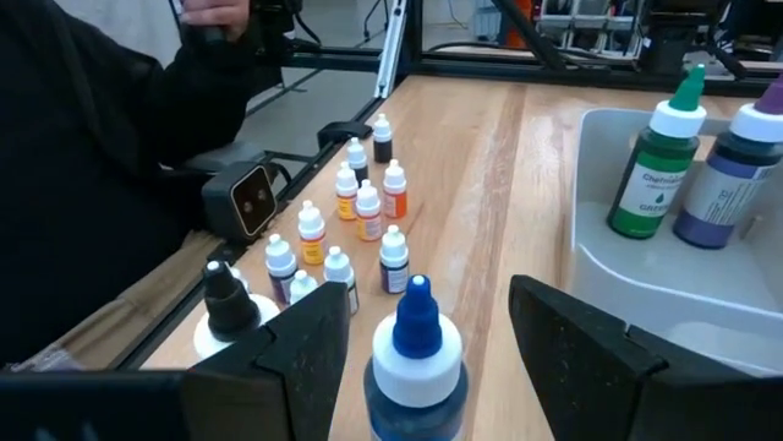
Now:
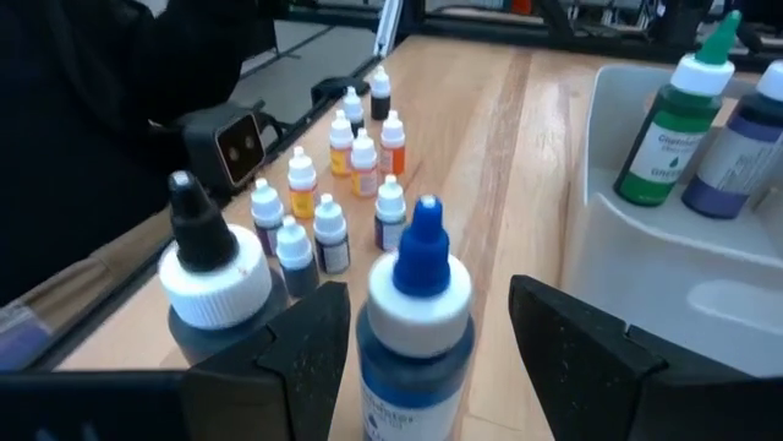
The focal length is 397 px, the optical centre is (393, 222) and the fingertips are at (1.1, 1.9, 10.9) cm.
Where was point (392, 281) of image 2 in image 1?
[392, 343]
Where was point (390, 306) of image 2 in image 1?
[392, 366]
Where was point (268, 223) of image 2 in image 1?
[281, 273]
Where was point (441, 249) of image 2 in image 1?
[431, 318]
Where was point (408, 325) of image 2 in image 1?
[407, 382]
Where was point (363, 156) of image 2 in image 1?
[368, 203]
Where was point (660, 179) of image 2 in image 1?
[648, 213]
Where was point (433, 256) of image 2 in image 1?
[425, 324]
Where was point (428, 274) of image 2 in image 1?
[422, 339]
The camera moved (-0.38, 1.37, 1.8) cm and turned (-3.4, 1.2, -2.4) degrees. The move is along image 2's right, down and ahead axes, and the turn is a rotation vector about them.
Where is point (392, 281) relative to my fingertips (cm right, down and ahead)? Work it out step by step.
Same point in image 1: (392, 343)
Lens distortion: small
Corrected for the turn = (392, 343) rotated by (3.4, -1.2, 2.4) degrees = (379, 317)
Parallax in y = 317 - 281 = 36 px
Pixels from centre = 317 - 222 = 95 px
Depth = (focal length * move down - pixels from centre * move ahead) / parallax = (397 * 1.37 - 95 * 1.8) / 36 = (543.89 - 171) / 36 = 372.89 / 36 = 10.4 cm
Right of the camera = (x - centre x) * depth / focal length = (392 - 393) * 10.4 / 397 = 0.0 cm
Down from the camera = (y - centre y) * depth / focal length = (281 - 222) * 10.4 / 397 = 1.5 cm
Offset = (right, down, depth) - fingertips = (0.0, 1.5, 10.4) - (1.1, 1.9, 10.9) = (-1.1, -0.4, -0.5) cm
Between the fingers? yes
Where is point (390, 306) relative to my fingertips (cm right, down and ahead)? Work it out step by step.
Same point in image 1: (392, 366)
Lens distortion: small
Corrected for the turn = (392, 366) rotated by (3.4, -1.2, 2.4) degrees = (378, 340)
Parallax in y = 340 - 306 = 34 px
Pixels from centre = 340 - 222 = 118 px
Depth = (focal length * move down - pixels from centre * move ahead) / parallax = (397 * 1.37 - 118 * 1.8) / 34 = (543.89 - 212.4) / 34 = 331.49 / 34 = 9.7 cm
Right of the camera = (x - centre x) * depth / focal length = (390 - 393) * 9.7 / 397 = -0.1 cm
Down from the camera = (y - centre y) * depth / focal length = (306 - 222) * 9.7 / 397 = 2.1 cm
Offset = (right, down, depth) - fingertips = (-0.1, 2.1, 9.7) - (1.1, 1.9, 10.9) = (-1.2, 0.2, -1.2) cm
Between the fingers? yes
